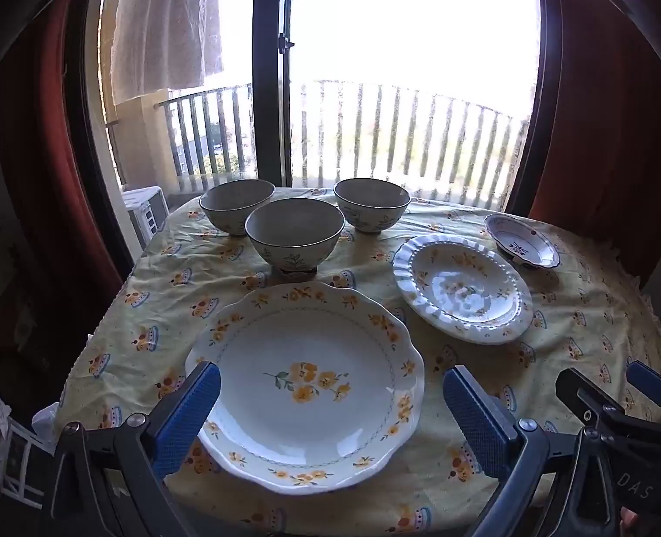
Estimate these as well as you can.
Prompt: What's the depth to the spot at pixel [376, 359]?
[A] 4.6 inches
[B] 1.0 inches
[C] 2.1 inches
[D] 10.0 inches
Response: [D] 10.0 inches

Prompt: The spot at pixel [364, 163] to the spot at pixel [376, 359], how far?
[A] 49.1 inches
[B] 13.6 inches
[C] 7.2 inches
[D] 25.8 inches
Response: [D] 25.8 inches

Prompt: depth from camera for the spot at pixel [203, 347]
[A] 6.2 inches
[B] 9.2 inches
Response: [B] 9.2 inches

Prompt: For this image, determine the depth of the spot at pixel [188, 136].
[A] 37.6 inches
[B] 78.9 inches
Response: [B] 78.9 inches

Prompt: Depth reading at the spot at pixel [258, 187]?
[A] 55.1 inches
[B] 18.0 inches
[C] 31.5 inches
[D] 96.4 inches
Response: [B] 18.0 inches

